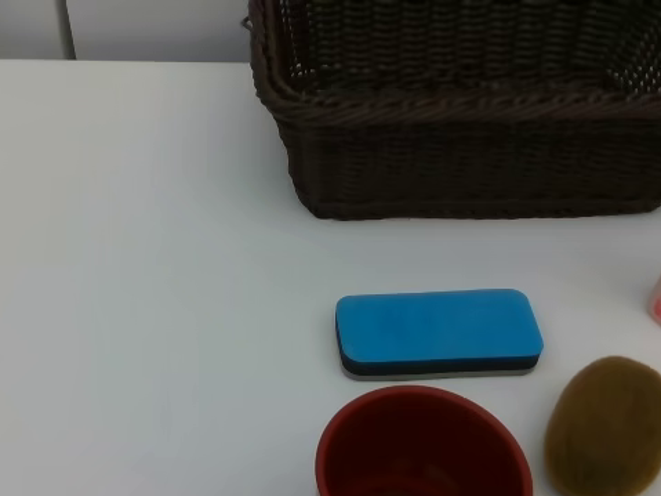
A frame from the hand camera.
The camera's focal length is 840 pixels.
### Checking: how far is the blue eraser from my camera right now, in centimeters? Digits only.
47.9

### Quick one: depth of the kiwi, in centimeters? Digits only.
40.4

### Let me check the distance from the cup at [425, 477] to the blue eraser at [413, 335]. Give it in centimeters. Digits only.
10.3

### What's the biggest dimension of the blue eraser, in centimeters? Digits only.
11.4

